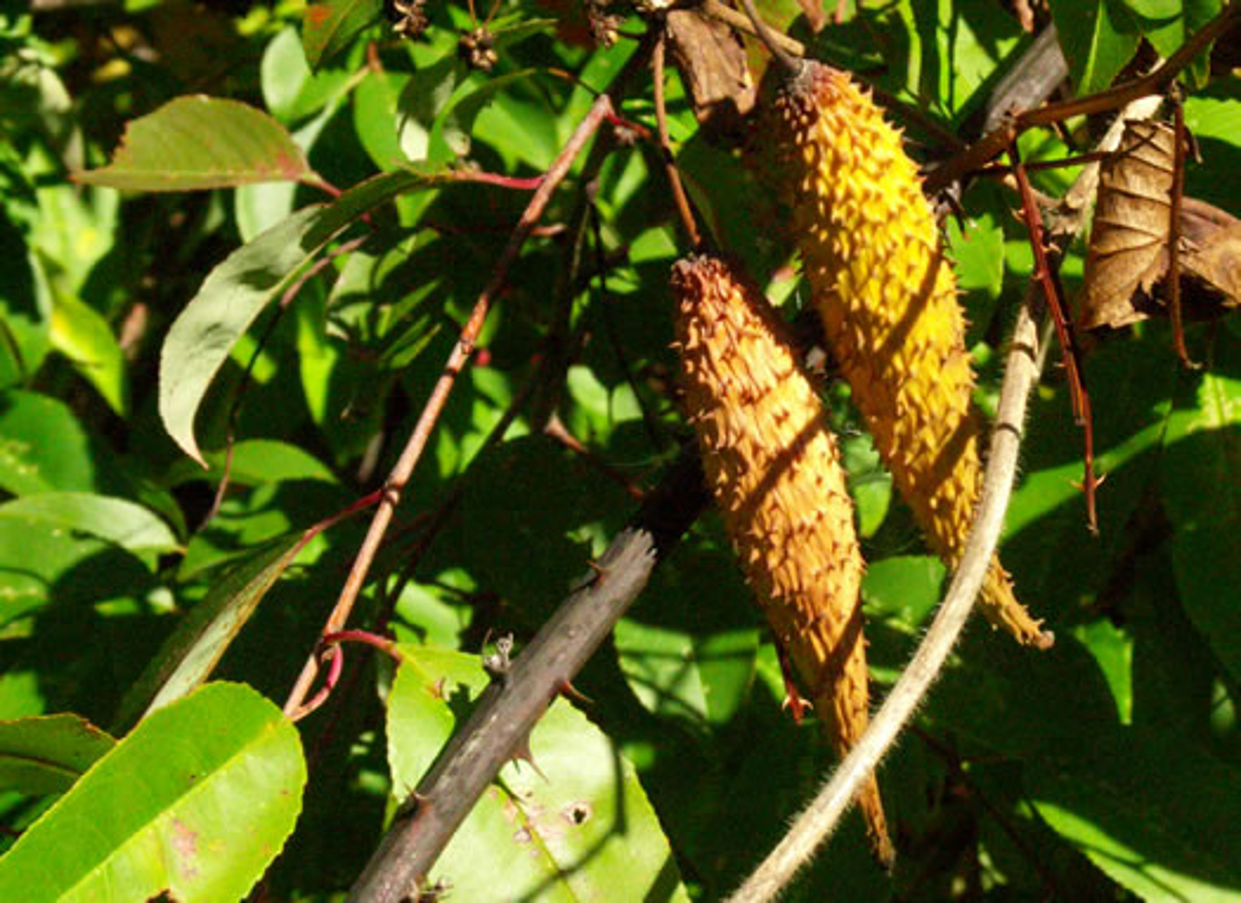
What distance separates the vine stem near (445,393) from the camera?
A) 0.384 m
B) 0.211 m
A)

How far into the scene is the elongated green leaf near (249,299), counting from the camera?
A) 0.408 m
B) 0.196 m
A)

Tell me the distance between the vine stem near (445,393) and the yellow spiny seed pod near (781,492).
A) 0.075 m
B) 0.273 m
C) 0.143 m
A)

how long is the yellow spiny seed pod near (781,492) actually, not in the image
A) 0.192 m
B) 0.096 m
B)

